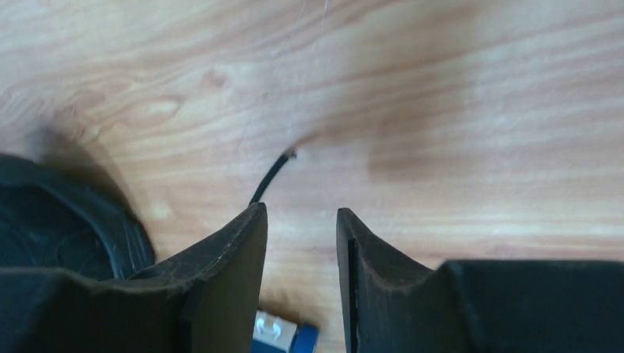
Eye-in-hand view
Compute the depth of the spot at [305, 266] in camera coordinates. Looks like 8.4 in.
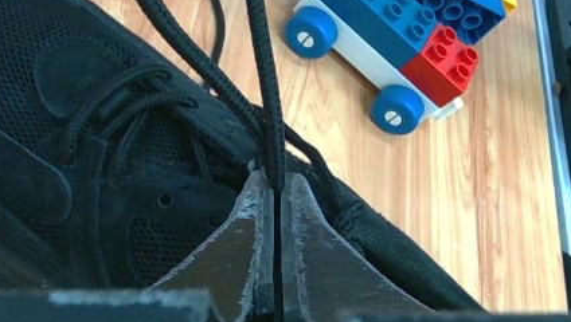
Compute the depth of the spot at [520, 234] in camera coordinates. Looks like 13.7 in.
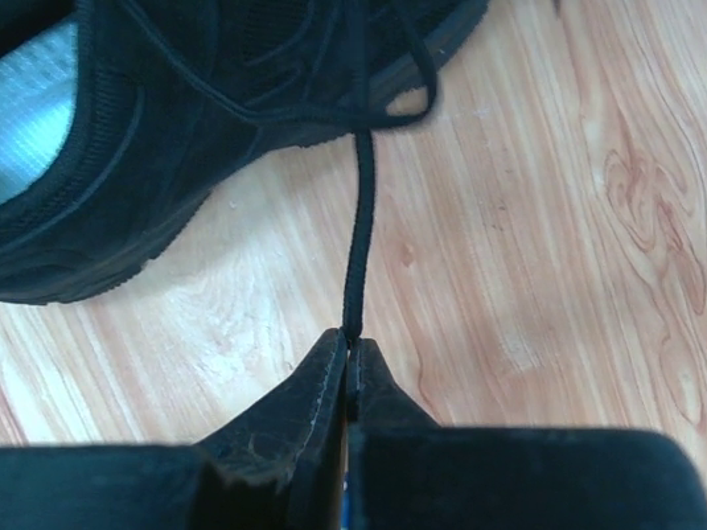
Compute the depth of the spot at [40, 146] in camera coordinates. Looks like 7.8 in.
